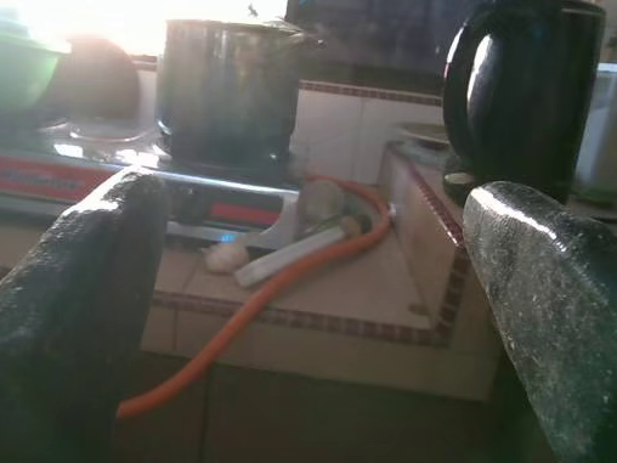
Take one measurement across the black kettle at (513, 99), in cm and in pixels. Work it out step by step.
Actual span ~ 16.8 cm
Edges: (444, 88), (586, 111)
Apparent span = sqrt((586 - 444)**2 + (111 - 88)**2) = 144 px
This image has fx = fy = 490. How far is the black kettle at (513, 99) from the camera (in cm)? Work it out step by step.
Distance = focal length * actual span / apparent span = 490 * 16.8 / 144 = 57.2 cm
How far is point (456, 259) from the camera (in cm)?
49.1
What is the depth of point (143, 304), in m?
0.087
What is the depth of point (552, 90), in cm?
54.5
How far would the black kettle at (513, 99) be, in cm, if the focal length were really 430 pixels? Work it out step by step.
Distance = focal length * actual span / apparent span = 430 * 16.8 / 144 = 50.2 cm
